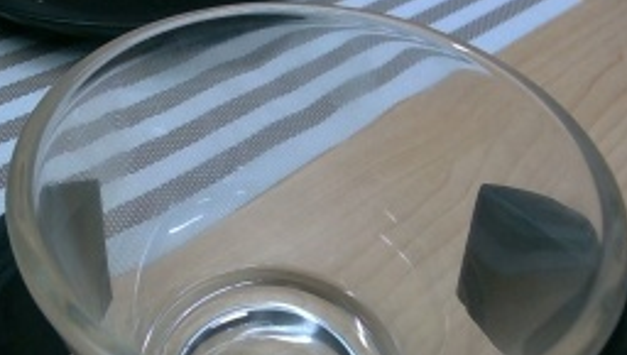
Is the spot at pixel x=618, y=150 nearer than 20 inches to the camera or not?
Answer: yes
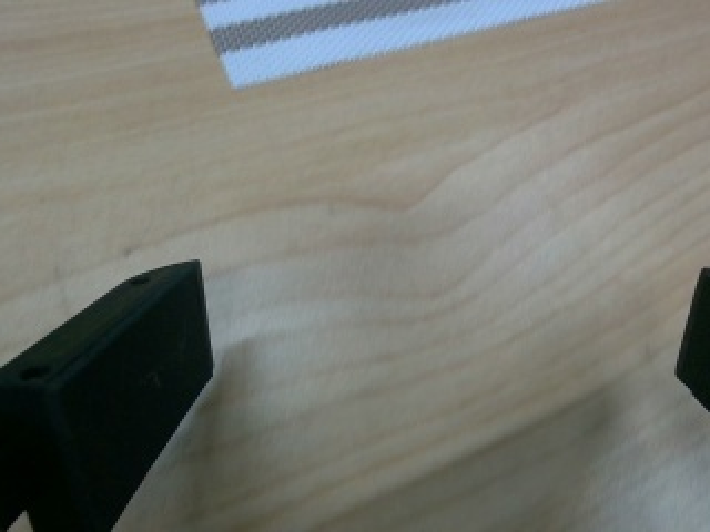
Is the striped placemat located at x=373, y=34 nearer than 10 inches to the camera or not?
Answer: yes
